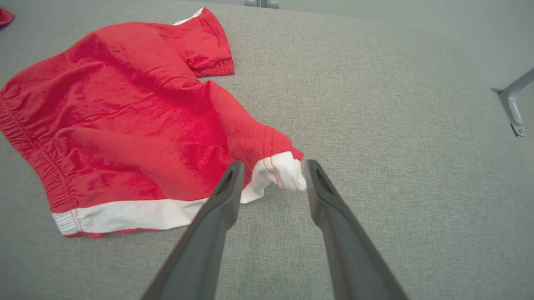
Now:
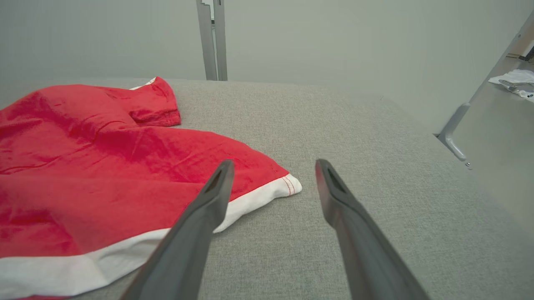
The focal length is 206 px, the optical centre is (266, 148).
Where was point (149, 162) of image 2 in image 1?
[210, 119]
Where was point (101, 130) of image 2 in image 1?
[165, 84]
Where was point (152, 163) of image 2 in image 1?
[212, 120]
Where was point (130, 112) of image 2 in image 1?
[186, 60]
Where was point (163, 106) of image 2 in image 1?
[216, 51]
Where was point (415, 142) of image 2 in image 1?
[478, 117]
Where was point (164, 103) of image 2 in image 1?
[216, 46]
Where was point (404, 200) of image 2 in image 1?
[447, 182]
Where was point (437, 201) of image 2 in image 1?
[479, 187]
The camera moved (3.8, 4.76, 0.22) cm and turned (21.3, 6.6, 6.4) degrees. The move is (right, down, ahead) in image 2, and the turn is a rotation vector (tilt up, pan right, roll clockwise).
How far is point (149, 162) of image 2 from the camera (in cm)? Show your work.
Match in image 1: (210, 119)
Lens distortion: small
With the camera's turn undone = (210, 119) rotated by (-21.3, -6.6, -6.4) degrees = (183, 205)
Disparity in y = 205 - 162 = 43 px
Pixels from centre = 205 - 148 = 57 px
Depth = (focal length × move down - pixels from centre × move ahead) / disparity = (206 × 4.76 - 57 × 0.22) / 43 = (980.56 - 12.54) / 43 = 968.02 / 43 = 22.5 cm
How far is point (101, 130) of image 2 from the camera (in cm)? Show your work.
Match in image 1: (165, 84)
Lens distortion: small
With the camera's turn undone = (165, 84) rotated by (-21.3, -6.6, -6.4) degrees = (135, 174)
Disparity in y = 174 - 130 = 44 px
Pixels from centre = 174 - 148 = 26 px
Depth = (focal length × move down - pixels from centre × move ahead) / disparity = (206 × 4.76 - 26 × 0.22) / 44 = (980.56 - 5.72) / 44 = 974.84 / 44 = 22.2 cm
